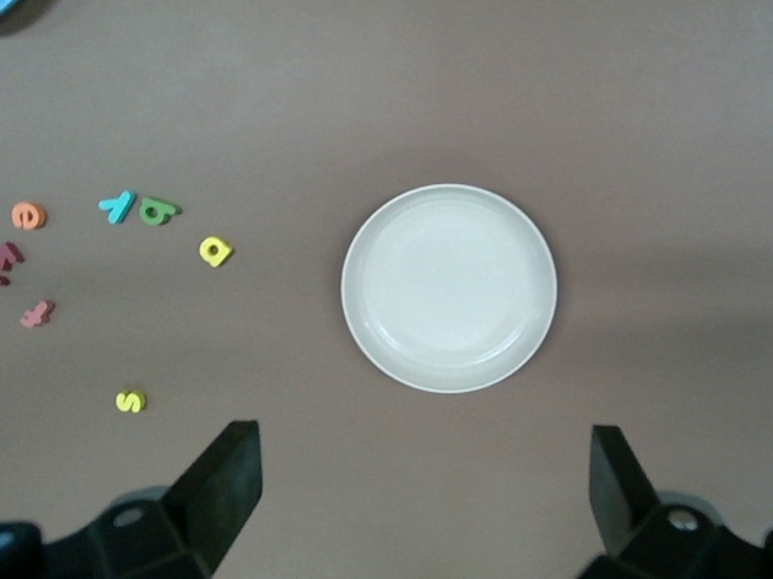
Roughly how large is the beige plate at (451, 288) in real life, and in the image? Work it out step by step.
True size ~ 20.0 cm
Edge pixels: (341, 288), (557, 288)
Size in the image = 557 - 341 = 216 px
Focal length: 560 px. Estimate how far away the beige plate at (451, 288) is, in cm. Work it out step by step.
Depth = focal length * true size / size in the image = 560 * 20.0 / 216 = 51.9 cm
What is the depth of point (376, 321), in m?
0.539
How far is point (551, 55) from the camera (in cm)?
50.5
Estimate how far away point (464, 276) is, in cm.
53.5
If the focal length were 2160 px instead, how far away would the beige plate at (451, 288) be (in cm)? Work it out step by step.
Depth = focal length * true size / size in the image = 2160 * 20.0 / 216 = 200.0 cm
